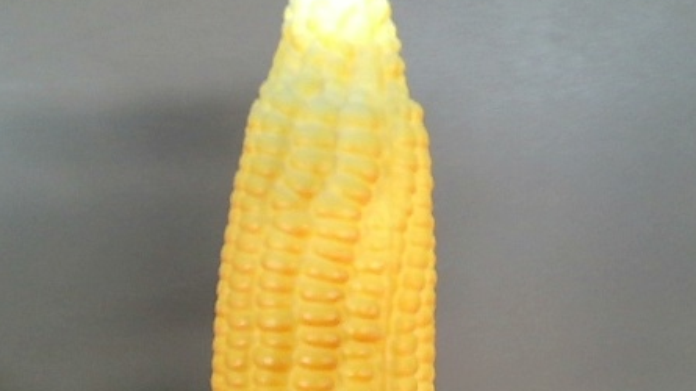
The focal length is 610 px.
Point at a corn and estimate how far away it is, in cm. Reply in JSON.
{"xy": [324, 307], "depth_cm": 10.6}
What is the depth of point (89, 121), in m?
0.328
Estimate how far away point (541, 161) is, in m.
0.329
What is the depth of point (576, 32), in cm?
31.1
